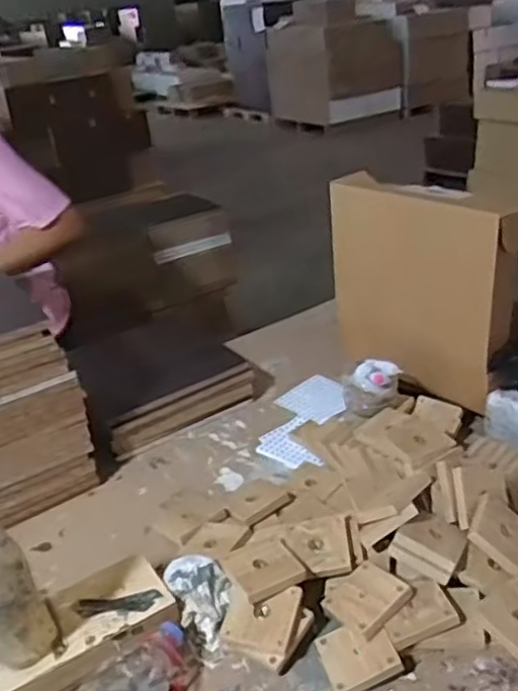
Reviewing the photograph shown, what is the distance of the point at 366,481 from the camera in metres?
1.018

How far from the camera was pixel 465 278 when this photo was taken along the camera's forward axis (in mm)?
1047

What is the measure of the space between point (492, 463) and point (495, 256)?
309 millimetres

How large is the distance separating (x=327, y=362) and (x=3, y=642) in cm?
103.9

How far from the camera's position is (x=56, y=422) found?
104.8cm

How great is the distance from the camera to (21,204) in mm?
1503

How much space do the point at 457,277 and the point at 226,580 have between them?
1.874 ft

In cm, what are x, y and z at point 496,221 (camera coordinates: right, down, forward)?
(34.3, -17.9, 98.8)

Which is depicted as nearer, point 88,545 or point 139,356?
point 88,545

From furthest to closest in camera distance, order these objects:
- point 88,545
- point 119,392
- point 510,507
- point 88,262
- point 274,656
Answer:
point 88,262 > point 119,392 > point 88,545 > point 510,507 > point 274,656

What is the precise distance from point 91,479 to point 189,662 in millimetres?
389

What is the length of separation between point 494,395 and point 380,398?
0.610 ft

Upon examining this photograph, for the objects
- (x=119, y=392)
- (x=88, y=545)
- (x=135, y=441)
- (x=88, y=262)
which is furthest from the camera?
(x=88, y=262)

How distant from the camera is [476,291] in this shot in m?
1.043

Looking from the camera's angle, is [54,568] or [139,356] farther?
[139,356]

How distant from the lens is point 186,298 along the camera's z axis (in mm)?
2349

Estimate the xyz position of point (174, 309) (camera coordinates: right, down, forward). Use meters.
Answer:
(-0.271, -0.114, 2.292)

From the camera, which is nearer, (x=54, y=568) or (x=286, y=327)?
(x=54, y=568)

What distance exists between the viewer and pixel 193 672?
0.806 meters

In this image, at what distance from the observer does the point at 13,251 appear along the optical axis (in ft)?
5.113

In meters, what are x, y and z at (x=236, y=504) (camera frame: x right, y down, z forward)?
(-0.034, 0.241, 1.033)

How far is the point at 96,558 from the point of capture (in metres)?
0.990

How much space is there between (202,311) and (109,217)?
0.436 meters
